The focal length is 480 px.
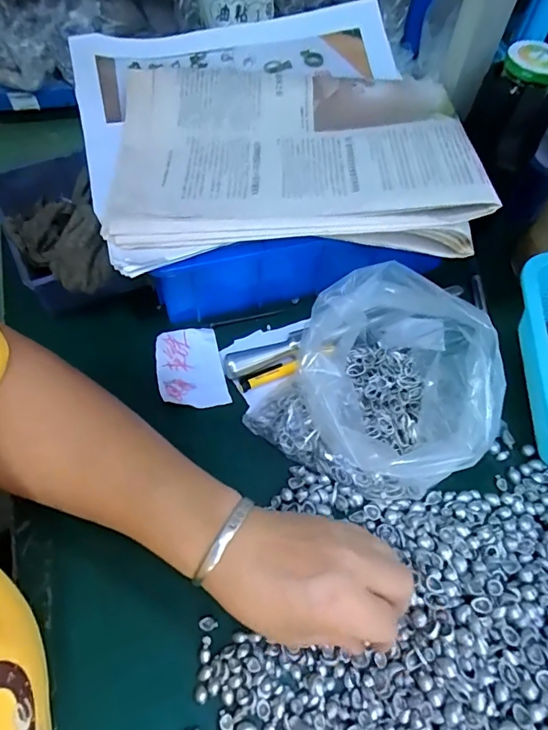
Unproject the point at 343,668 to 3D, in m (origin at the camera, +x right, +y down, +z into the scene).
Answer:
(0.043, 0.187, 0.296)

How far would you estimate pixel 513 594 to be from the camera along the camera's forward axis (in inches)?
12.28

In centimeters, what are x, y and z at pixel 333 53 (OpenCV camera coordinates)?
(5.6, -29.2, 45.3)

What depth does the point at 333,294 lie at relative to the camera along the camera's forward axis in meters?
0.349

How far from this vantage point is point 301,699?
0.286 meters

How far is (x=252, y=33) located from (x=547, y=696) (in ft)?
1.844

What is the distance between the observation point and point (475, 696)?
0.283 metres

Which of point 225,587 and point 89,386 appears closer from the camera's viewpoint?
point 225,587

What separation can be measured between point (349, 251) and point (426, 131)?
11.0 centimetres

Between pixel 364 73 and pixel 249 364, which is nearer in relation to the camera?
pixel 249 364

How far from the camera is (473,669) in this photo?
293 mm

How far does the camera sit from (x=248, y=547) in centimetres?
26.0

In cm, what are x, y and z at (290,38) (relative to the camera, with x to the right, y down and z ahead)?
(1.6, -30.2, 44.8)

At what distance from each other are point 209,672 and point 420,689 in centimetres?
12.8

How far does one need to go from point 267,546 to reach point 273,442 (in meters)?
0.115

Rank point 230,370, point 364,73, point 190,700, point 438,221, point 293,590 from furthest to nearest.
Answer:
point 364,73 → point 230,370 → point 438,221 → point 190,700 → point 293,590

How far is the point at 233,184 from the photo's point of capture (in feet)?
1.195

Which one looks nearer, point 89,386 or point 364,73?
point 89,386

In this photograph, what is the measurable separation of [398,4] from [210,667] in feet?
6.140

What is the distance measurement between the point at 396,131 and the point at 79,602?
41.5cm

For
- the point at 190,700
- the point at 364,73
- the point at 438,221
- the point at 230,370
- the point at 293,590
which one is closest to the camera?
the point at 293,590

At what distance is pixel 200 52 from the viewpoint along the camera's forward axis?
0.450 meters

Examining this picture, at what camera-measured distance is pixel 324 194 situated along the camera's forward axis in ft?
1.165
